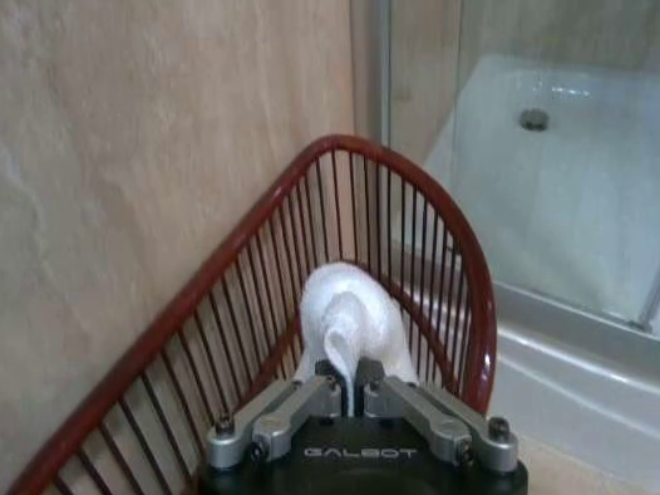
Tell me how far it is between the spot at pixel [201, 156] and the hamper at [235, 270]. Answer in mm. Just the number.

90

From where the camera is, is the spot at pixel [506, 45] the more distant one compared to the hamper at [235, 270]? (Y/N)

Y.

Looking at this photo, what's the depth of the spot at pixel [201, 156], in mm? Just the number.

314

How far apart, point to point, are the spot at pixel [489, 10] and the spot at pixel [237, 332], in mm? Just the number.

397

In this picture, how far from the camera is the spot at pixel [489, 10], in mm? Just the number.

482

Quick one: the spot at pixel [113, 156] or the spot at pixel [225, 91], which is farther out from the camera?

spot at pixel [225, 91]

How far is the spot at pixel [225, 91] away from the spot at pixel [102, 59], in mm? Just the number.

100

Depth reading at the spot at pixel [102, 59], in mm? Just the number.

235

